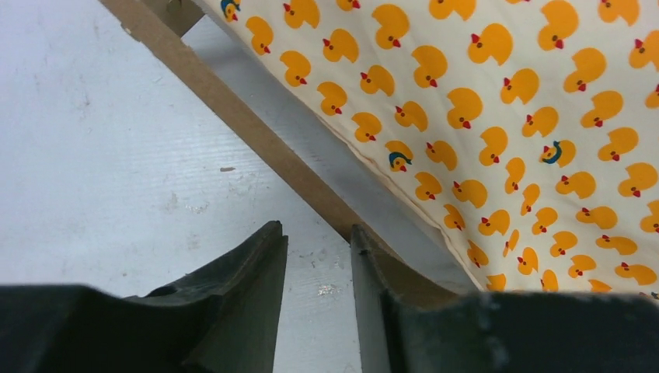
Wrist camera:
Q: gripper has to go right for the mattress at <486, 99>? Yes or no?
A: Yes
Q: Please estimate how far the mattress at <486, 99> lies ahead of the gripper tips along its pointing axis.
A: 3.1 centimeters
